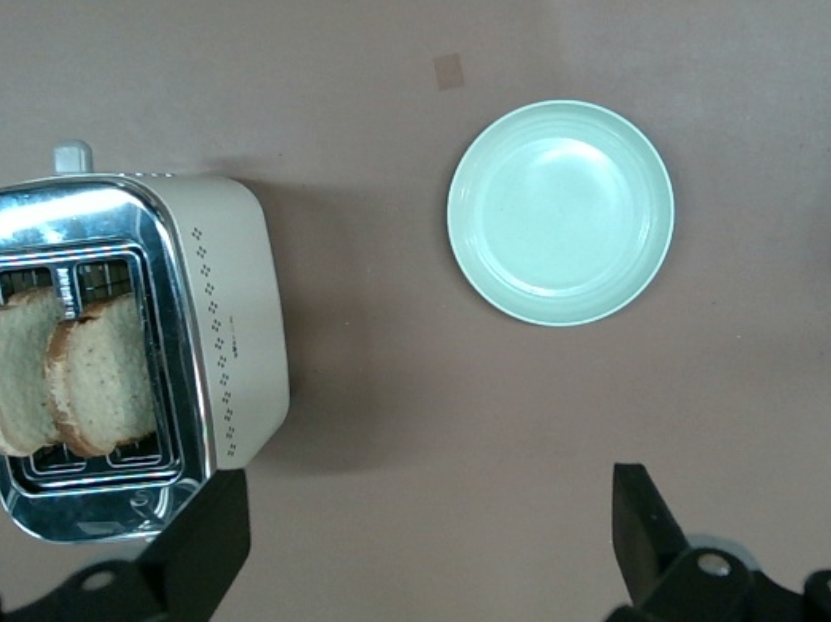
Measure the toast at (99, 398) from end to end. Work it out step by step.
Physical size: about 9.6 cm
Edge pixels: (89, 305), (106, 454)
Size in pixels = sqrt((106 - 89)^2 + (454 - 305)^2) = 150 px
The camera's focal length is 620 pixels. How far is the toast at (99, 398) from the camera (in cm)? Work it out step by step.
Distance from the camera = focal length * physical size / size in pixels = 620 * 9.6 / 150 = 39.7 cm
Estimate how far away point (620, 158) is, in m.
0.548
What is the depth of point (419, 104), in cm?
55.7
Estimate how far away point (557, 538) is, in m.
0.600
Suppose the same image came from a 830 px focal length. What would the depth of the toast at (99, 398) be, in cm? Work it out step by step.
Distance from the camera = focal length * physical size / size in pixels = 830 * 9.6 / 150 = 53.1 cm
